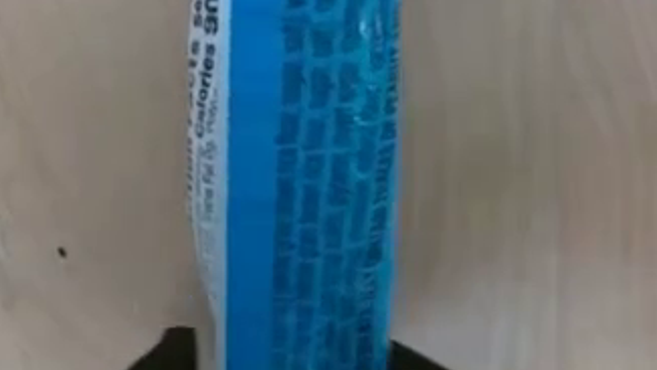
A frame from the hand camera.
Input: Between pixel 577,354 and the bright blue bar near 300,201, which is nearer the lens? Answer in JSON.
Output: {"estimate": "bright blue bar near 300,201"}
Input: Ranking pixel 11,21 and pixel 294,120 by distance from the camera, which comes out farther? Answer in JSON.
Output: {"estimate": "pixel 11,21"}
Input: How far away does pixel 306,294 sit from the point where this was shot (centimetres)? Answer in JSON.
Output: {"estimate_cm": 7.4}
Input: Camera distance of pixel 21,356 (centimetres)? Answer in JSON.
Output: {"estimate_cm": 11.4}
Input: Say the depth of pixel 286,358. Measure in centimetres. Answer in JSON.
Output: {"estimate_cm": 7.5}
